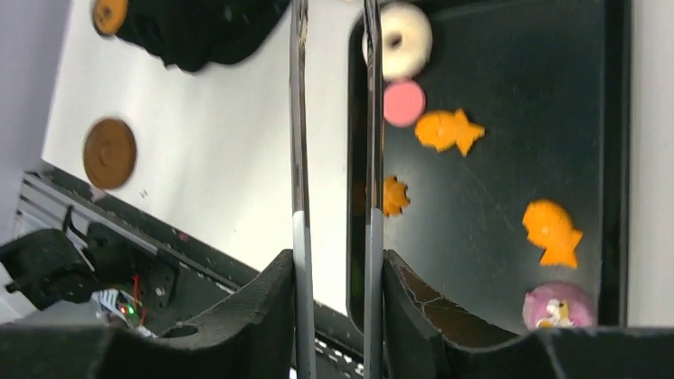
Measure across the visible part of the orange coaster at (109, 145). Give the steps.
Physical span ≈ 10.5 cm
Edge pixels: (109, 118), (109, 188)
Span in the image = 188 − 118 = 70 px
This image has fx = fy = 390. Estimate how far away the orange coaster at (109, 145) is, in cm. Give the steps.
Depth = focal length × physical span / span in the image = 390 × 10.5 / 70 = 58.5 cm
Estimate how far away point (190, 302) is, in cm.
52.3
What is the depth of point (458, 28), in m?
0.375
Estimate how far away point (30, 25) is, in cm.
63.3
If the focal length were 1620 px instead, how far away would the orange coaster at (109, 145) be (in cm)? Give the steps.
Depth = focal length × physical span / span in the image = 1620 × 10.5 / 70 = 243.0 cm
